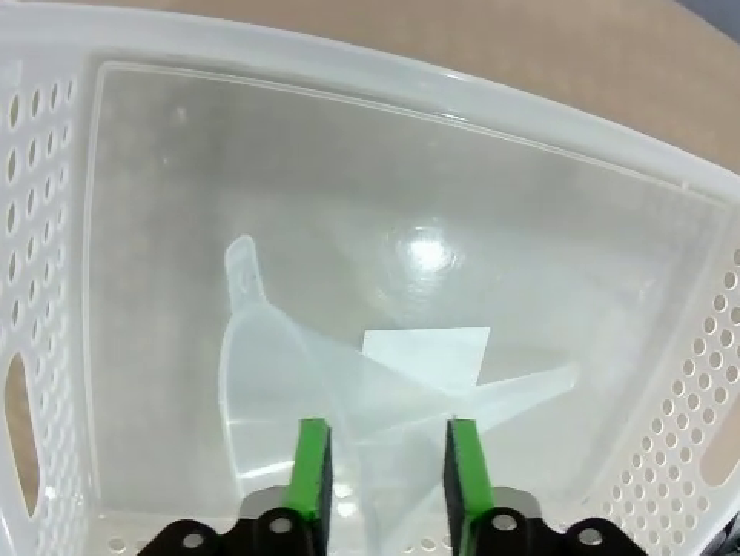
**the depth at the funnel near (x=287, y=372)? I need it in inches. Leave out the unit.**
7.9

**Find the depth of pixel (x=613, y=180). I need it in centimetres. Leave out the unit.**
19.9

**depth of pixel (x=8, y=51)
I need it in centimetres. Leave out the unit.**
7.9

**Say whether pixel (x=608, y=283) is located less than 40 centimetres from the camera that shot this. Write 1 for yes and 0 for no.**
1

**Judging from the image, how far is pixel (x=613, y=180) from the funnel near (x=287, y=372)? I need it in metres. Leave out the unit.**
0.144

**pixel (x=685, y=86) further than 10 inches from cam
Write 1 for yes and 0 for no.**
0

